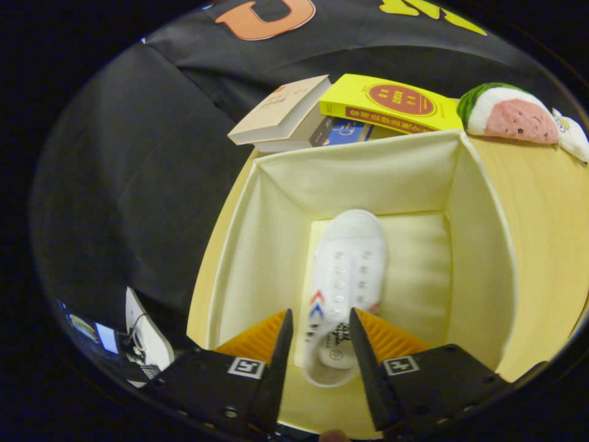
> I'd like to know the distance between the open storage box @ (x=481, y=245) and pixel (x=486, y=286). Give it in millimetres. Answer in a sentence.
The straight-line distance between the open storage box @ (x=481, y=245) and pixel (x=486, y=286) is 38 millimeters.
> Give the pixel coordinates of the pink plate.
I'd need a view that shows the pink plate, and this one doesn't.
